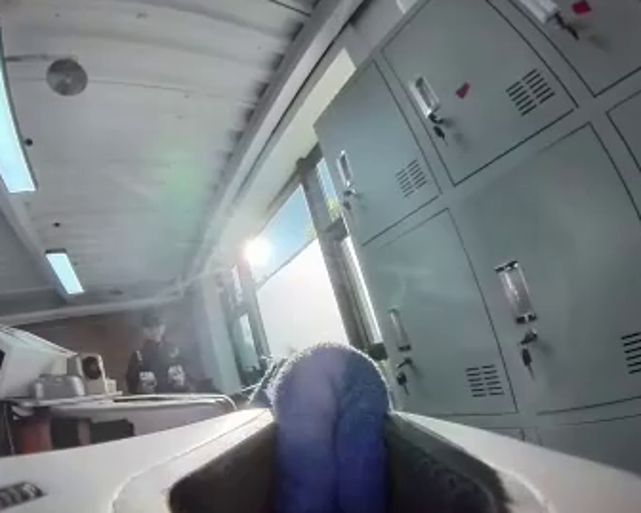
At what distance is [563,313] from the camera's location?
363 millimetres

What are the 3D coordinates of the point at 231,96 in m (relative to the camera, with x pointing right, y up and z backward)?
(-0.611, 1.096, -1.825)

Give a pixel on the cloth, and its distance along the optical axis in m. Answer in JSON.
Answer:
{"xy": [327, 466], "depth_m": 0.077}

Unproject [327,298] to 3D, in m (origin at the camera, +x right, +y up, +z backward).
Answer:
(0.050, -0.325, -2.215)

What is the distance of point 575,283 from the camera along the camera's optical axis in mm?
350

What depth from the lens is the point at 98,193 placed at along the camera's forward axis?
221.0cm

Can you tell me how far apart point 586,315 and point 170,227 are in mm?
3533

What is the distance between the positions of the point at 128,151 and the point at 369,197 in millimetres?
2104

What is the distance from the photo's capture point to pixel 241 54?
1.550 m

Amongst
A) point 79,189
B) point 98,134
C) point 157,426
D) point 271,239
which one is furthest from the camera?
point 271,239

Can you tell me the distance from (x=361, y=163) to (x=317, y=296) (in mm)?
1699

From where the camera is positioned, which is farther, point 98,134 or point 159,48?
point 98,134

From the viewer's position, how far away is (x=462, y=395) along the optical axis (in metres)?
0.512

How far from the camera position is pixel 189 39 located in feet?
4.417

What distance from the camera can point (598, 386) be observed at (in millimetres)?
308

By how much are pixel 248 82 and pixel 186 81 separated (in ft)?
1.323

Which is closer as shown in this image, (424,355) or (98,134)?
(424,355)

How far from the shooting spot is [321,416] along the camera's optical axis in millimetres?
83
